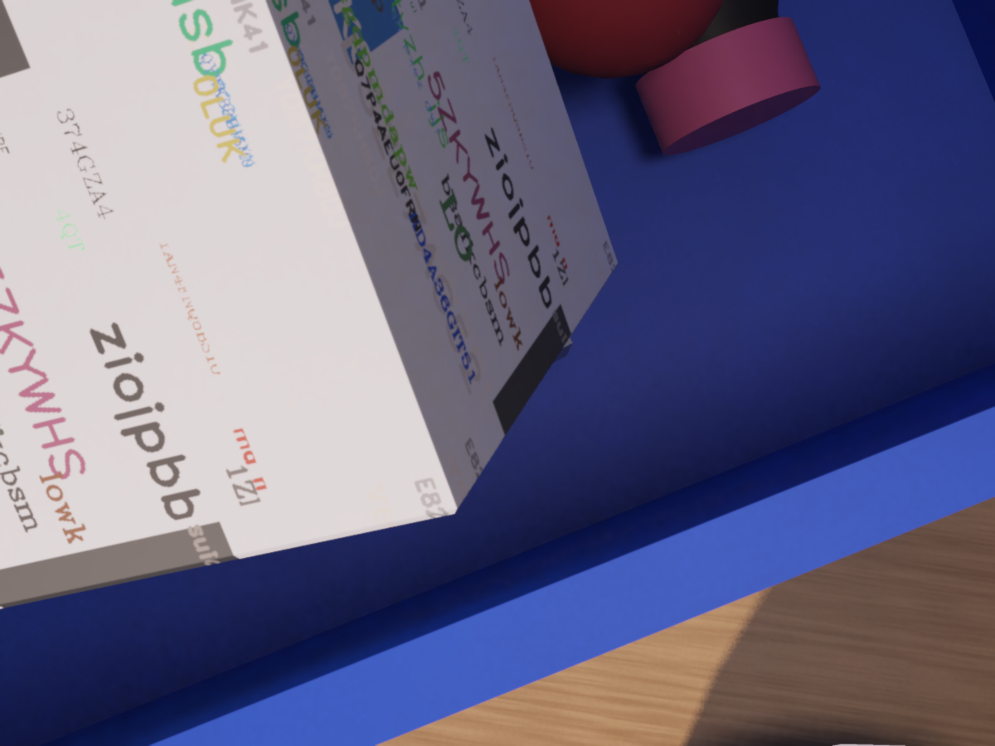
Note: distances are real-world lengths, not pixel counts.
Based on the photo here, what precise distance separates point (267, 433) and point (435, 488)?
17 mm

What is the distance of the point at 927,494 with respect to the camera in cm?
21.3

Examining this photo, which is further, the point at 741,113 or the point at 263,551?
the point at 741,113

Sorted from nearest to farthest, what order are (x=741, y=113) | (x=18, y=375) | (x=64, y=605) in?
(x=18, y=375), (x=741, y=113), (x=64, y=605)

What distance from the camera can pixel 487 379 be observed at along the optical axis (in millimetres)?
207

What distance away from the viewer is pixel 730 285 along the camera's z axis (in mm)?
382

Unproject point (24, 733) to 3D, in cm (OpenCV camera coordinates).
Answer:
(-8.8, 6.7, 37.7)

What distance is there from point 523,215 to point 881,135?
0.570ft

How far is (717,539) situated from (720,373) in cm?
17.0

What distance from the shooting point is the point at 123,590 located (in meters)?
0.378

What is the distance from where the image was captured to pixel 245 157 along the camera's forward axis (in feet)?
0.605

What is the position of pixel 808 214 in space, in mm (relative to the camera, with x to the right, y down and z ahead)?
(59, -30, 383)

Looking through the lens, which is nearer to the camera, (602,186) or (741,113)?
(741,113)

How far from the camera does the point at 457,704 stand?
211 mm

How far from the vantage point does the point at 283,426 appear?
19.4 centimetres

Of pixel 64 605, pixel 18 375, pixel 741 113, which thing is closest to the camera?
pixel 18 375

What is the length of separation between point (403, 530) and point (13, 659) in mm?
77

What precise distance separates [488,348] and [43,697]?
19.8cm

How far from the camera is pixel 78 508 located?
0.204 meters

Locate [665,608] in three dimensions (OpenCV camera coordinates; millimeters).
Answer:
(18, 25, 212)

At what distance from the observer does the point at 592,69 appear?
12.51 inches
